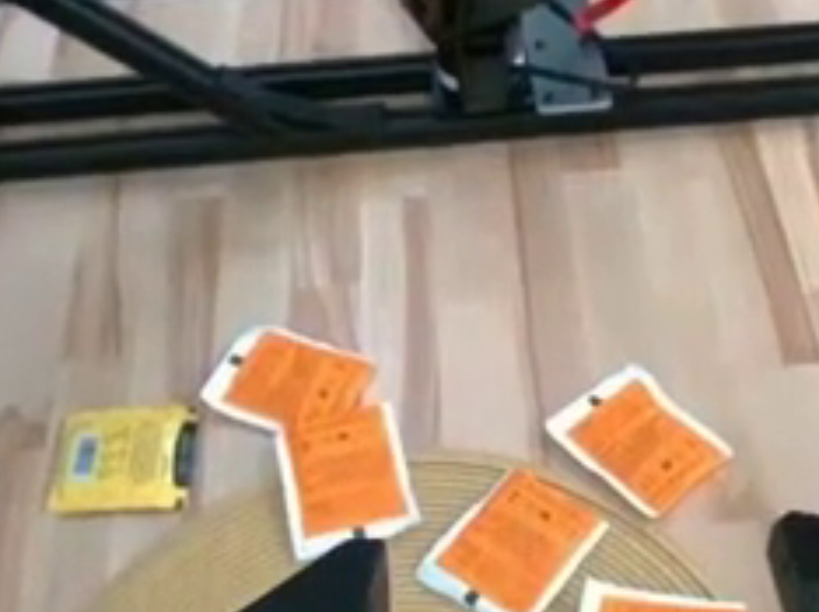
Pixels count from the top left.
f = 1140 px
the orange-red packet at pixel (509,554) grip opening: 6.3 centimeters
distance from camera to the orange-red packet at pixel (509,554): 58.0 centimeters
